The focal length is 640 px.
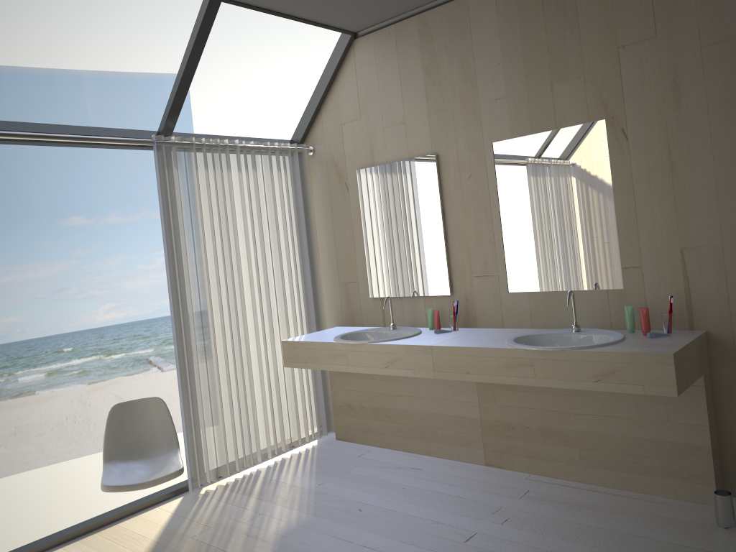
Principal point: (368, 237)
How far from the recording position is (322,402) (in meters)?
4.48

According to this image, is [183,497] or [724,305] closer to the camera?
[724,305]

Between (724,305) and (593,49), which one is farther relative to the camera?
(593,49)

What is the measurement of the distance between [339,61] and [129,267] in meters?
10.5

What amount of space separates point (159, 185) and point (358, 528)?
2.14 meters

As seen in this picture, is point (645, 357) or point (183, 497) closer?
point (645, 357)

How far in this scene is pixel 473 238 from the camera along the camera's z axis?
12.4 feet

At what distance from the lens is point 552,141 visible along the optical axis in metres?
3.41

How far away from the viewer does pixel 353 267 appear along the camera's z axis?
14.5 ft

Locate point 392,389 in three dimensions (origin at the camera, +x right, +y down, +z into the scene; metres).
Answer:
(0.15, 0.97, 4.09)

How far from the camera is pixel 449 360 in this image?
3.30 meters

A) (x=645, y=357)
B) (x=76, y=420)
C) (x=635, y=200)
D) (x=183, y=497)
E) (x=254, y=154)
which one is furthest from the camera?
(x=76, y=420)

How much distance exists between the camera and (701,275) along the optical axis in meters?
2.97

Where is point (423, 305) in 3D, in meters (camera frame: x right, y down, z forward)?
(0.35, 0.43, 4.04)

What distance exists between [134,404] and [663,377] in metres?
2.53

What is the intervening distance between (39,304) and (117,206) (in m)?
2.46

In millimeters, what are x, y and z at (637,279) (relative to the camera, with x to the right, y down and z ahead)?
(1342, 209, 3164)

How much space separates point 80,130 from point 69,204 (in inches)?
411

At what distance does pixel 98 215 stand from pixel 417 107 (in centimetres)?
1095

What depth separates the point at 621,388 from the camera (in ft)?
8.92

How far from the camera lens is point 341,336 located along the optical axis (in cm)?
400

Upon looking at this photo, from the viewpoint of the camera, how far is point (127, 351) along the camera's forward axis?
1333 cm

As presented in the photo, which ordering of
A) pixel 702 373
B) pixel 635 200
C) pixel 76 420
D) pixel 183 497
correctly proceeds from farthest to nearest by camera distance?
pixel 76 420, pixel 183 497, pixel 635 200, pixel 702 373
